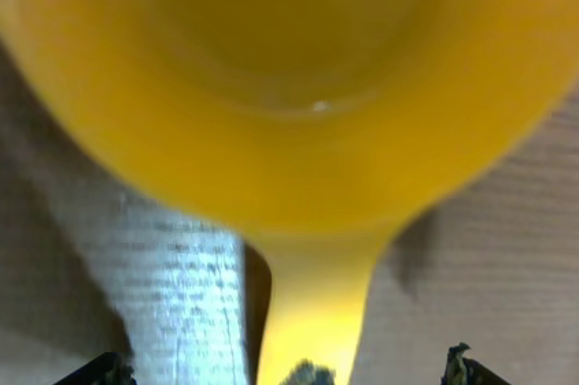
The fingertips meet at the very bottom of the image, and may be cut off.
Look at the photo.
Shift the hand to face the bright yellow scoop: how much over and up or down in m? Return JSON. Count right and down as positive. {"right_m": 0.002, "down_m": -0.058}
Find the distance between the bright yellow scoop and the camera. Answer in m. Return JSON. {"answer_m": 0.074}
